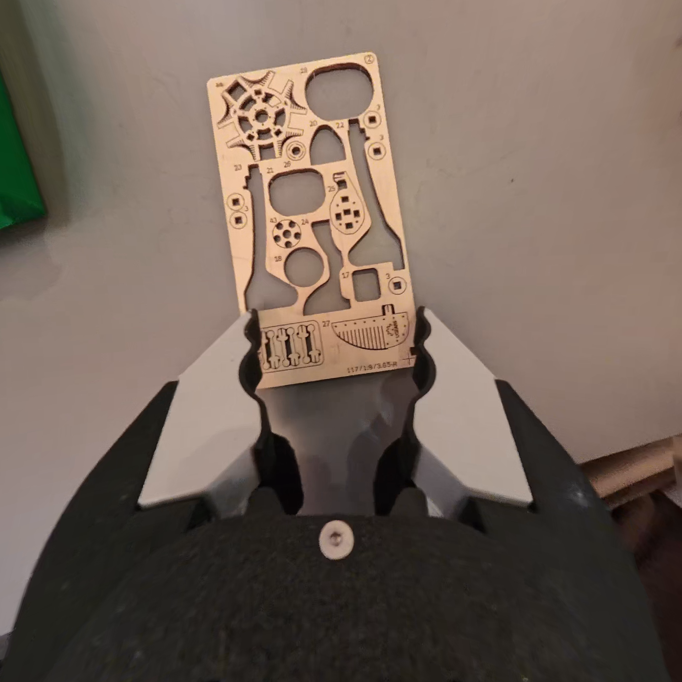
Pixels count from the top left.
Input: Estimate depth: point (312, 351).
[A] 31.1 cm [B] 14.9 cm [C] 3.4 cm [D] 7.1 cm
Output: B
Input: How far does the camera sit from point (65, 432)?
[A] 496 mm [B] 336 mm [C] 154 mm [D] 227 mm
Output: C
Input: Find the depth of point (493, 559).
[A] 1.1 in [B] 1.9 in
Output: B
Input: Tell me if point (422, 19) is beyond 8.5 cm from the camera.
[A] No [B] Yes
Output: B
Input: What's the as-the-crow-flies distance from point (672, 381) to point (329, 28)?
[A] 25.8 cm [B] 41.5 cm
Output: A
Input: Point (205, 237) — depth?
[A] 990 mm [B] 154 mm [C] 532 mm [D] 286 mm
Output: B
